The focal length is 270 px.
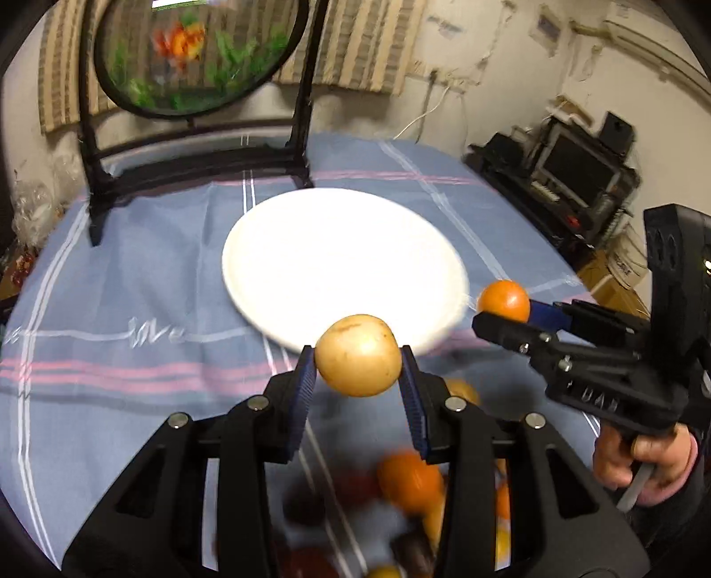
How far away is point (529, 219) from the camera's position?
3.153 ft

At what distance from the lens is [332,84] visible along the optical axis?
84.0 cm

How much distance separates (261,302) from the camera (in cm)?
23.3

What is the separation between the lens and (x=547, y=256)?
422 millimetres

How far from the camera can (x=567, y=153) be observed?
3.366 feet

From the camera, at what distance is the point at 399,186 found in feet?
1.479

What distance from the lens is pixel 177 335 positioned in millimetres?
199

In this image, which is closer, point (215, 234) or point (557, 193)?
point (215, 234)

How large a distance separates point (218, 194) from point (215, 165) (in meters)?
0.047

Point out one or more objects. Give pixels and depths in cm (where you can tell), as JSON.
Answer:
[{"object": "blue striped tablecloth", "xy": [133, 311], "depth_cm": 20.0}, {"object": "pale yellow round fruit", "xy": [358, 355], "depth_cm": 10.1}, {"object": "round painted screen", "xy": [196, 49]}, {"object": "white plate", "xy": [342, 258], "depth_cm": 31.3}]

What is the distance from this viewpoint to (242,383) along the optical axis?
0.194 metres

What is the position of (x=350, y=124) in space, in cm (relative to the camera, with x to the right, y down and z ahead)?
(-2.1, -64.9, 99.5)

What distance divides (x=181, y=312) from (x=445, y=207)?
415mm

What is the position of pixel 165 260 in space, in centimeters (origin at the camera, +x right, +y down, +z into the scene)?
(-21.4, -2.4, 25.2)

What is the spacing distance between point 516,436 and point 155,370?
0.246m

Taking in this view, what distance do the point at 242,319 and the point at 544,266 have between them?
1.523ft

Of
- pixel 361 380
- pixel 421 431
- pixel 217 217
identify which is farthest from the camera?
pixel 217 217

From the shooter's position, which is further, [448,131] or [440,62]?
[448,131]
